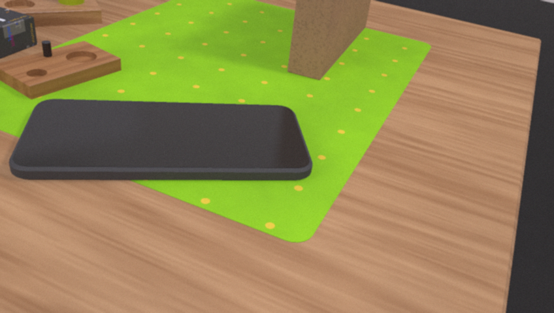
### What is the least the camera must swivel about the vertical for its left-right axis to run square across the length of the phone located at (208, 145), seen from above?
78 degrees

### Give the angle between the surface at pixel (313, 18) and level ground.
90 degrees

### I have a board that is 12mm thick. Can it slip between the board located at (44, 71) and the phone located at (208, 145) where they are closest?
yes

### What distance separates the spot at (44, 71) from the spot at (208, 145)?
139mm

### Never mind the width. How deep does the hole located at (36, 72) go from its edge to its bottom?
5mm

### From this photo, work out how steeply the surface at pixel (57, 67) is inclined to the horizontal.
0 degrees

